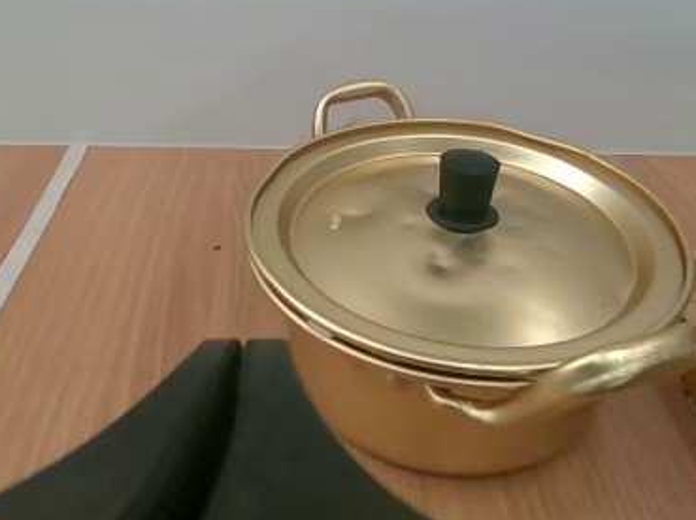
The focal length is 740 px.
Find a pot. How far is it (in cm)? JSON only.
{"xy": [472, 279], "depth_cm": 25.5}
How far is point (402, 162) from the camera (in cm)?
33.3
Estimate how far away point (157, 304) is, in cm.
35.5
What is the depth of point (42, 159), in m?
0.47
